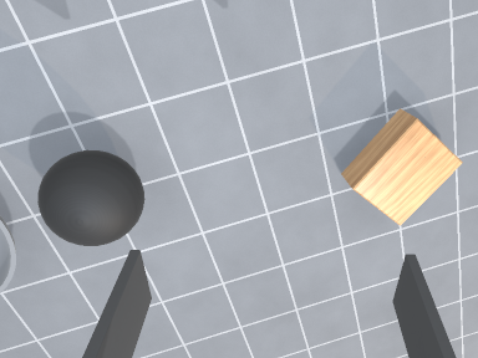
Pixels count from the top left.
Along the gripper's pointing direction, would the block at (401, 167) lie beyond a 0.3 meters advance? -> no
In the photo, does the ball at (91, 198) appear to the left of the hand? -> yes
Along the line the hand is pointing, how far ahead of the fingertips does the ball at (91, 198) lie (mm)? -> The along-axis distance from the fingertips to the ball at (91, 198) works out to 87 millimeters.
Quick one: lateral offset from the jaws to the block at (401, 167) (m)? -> The sideways correction needed to align the end effector with the block at (401, 167) is 0.085 meters to the right.
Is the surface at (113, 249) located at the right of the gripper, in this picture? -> no
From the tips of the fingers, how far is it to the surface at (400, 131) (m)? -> The surface at (400, 131) lies roughly 0.175 meters from the fingertips.
